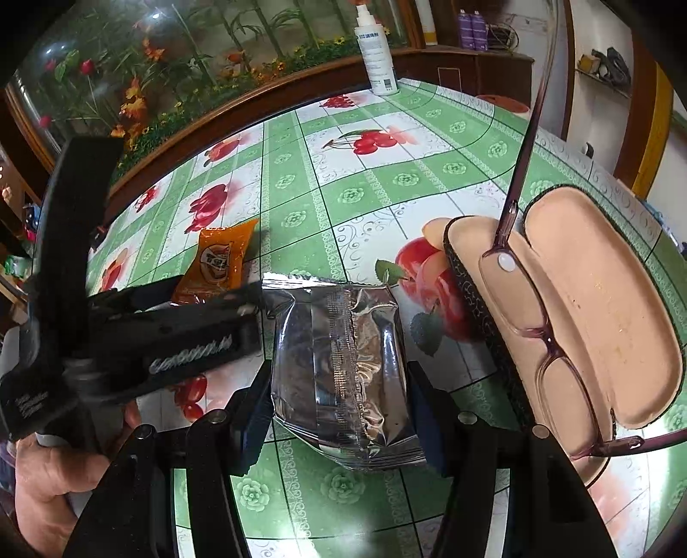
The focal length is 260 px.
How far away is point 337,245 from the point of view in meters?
0.184

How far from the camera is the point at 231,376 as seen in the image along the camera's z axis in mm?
152

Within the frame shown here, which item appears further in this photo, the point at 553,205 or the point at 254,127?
the point at 254,127

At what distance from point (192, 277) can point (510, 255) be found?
219mm

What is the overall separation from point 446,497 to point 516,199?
149 millimetres

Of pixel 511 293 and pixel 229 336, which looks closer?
pixel 229 336

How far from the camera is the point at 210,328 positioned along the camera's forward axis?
0.094 m

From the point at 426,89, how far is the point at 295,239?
322mm

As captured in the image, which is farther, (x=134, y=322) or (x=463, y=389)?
(x=463, y=389)

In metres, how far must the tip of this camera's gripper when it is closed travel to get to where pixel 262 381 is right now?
0.044

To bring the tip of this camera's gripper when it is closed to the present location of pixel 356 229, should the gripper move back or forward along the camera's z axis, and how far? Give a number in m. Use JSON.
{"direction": "forward", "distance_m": 0.057}

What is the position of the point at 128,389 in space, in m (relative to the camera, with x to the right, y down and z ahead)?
(-0.071, 0.031, 0.064)

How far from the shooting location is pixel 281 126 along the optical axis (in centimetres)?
35.4

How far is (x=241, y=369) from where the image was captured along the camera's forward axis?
0.153m

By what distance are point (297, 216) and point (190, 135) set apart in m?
1.058

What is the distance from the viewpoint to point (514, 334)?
0.360 feet

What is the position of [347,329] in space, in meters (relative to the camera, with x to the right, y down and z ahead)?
(0.003, 0.014, 0.111)

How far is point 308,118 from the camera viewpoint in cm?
34.3

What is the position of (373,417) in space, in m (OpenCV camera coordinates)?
(0.013, 0.047, 0.094)

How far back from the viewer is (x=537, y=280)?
0.120 m

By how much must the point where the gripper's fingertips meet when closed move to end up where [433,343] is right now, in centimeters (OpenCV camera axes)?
(4.7, -1.2, 0.0)

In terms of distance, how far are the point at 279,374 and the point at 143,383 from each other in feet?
0.179

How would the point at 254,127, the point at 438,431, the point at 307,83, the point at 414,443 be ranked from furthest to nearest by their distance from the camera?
the point at 307,83
the point at 254,127
the point at 414,443
the point at 438,431

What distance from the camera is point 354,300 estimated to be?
0.119 metres

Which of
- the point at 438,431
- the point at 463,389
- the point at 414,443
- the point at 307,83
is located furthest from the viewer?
the point at 307,83

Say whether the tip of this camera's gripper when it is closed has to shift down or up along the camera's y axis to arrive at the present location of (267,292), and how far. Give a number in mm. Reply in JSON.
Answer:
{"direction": "up", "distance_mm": 38}
